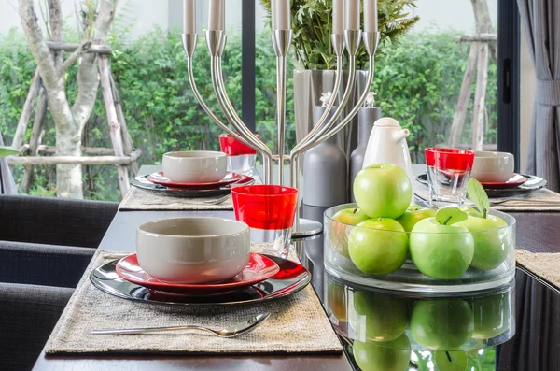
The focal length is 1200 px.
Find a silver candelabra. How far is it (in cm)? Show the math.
Location: (281, 65)
Edges: (195, 95), (361, 105)
Span in the image = √((361 - 195)² + (105 - 95)²) = 166 px
Physical span ≈ 27.8 cm
Depth = focal length × physical span / span in the image = 1200 × 27.8 / 166 = 201.0 cm
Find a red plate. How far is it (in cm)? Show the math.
Location: (244, 278)
Edges: (120, 277), (279, 269)
Span in the image = √((279 - 120)² + (277 - 269)²) = 159 px
Physical span ≈ 20.9 cm
Depth = focal length × physical span / span in the image = 1200 × 20.9 / 159 = 157.7 cm
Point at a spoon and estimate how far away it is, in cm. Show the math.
Location: (219, 334)
Edges: (91, 332), (268, 317)
Span in the image = √((268 - 91)² + (332 - 317)²) = 178 px
Physical span ≈ 21.0 cm
Depth = focal length × physical span / span in the image = 1200 × 21.0 / 178 = 141.6 cm
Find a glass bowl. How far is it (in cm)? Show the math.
Location: (428, 258)
Edges: (324, 250), (514, 262)
Span in the image = √((514 - 324)² + (262 - 250)²) = 190 px
Physical span ≈ 25.1 cm
Depth = focal length × physical span / span in the image = 1200 × 25.1 / 190 = 158.5 cm
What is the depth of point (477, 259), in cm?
157.4
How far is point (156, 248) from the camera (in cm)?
150.2
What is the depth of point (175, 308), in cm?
149.2
